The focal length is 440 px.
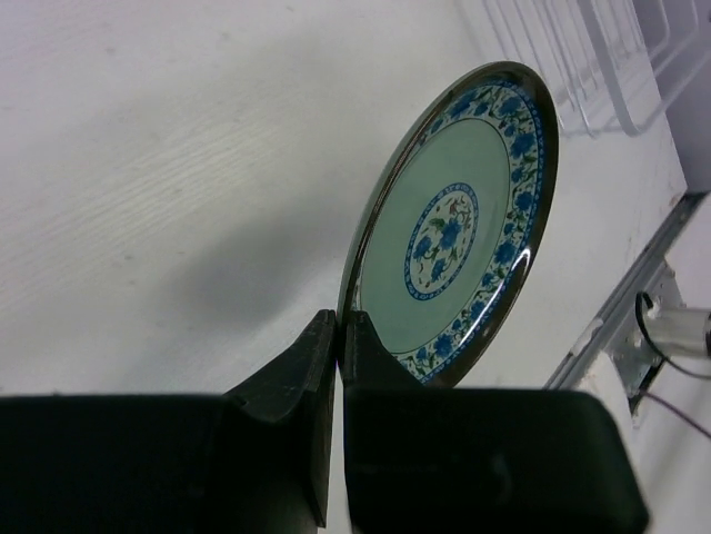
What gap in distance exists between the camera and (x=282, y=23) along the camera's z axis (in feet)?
1.039

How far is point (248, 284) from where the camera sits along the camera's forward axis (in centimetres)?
30.3

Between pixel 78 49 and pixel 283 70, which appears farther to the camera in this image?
pixel 283 70

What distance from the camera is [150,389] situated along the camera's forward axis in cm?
26.9

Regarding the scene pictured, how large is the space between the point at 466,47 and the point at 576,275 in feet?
0.942

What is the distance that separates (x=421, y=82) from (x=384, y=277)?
272mm

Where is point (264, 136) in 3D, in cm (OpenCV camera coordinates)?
(-6.7, -9.7, 30.9)

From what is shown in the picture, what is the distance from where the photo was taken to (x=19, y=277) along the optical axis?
234 millimetres

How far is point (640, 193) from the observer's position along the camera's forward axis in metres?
0.600

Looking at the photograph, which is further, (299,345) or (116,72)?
(116,72)

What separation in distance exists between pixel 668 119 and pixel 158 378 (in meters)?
0.783

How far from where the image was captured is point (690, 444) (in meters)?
0.662

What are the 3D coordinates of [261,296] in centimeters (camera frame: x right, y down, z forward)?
(-6.8, 1.7, 30.8)

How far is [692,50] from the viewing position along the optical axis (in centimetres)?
60.2

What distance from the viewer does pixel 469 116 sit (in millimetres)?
175

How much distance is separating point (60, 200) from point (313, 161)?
0.166 meters

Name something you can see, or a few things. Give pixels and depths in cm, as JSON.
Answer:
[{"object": "teal-patterned plate", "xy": [454, 223], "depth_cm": 20.3}, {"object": "tabletop", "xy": [167, 167], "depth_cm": 27.4}]

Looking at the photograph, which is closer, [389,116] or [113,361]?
[113,361]
